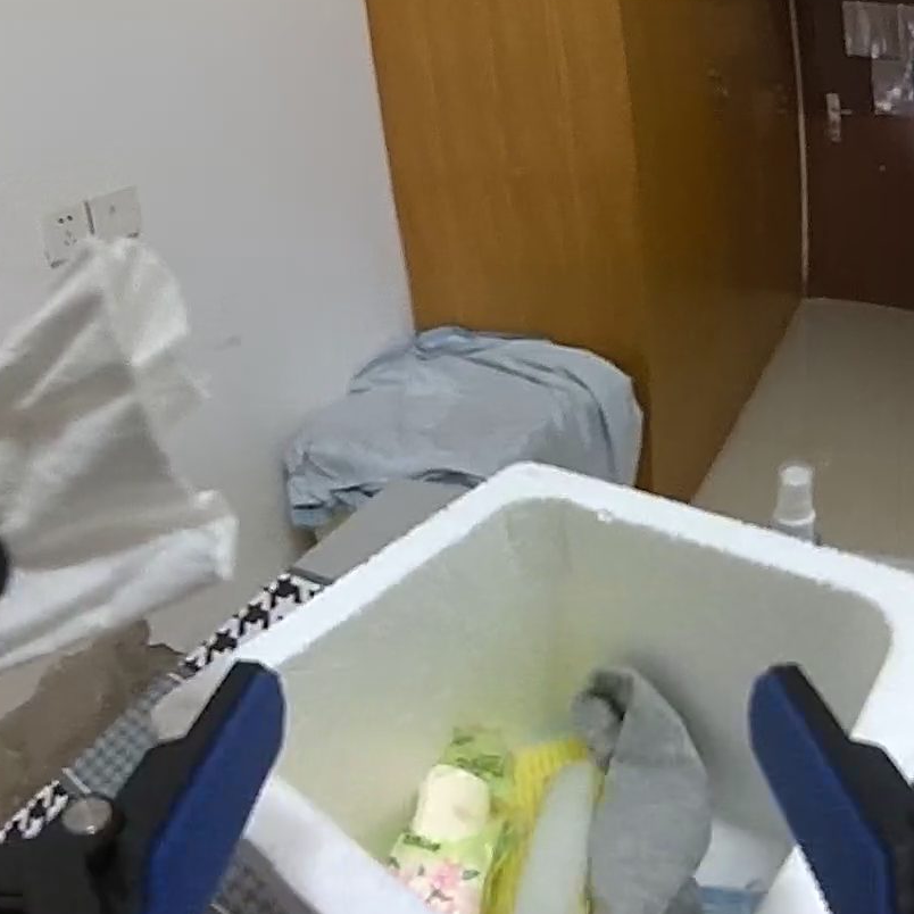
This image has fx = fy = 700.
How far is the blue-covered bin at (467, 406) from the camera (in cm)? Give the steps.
Physical size ≈ 70.1 cm
Edge pixels: (287, 446), (634, 390)
Size in pixels = √((634 - 287)² + (446 - 390)²) = 351 px
Depth = focal length · physical size / size in pixels = 700 · 70.1 / 351 = 139.8 cm
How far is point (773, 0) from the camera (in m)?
2.341
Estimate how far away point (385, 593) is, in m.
0.218
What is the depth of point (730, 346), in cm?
205.9
